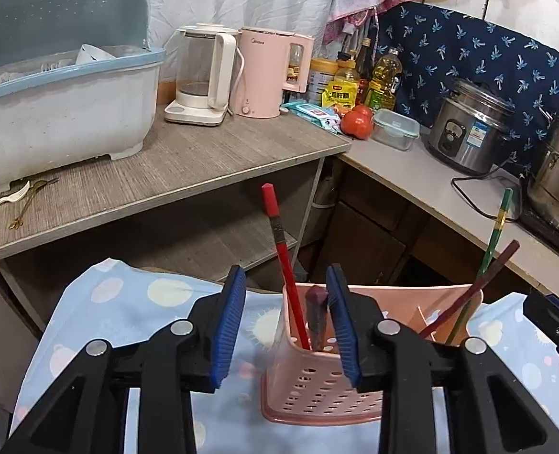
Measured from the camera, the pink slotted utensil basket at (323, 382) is 193 millimetres away.
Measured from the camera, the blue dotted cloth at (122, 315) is 289 millimetres away.
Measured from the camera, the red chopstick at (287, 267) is 203 millimetres away.
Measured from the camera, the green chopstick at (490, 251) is 219 millimetres away.
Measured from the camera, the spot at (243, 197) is 1026 millimetres away.
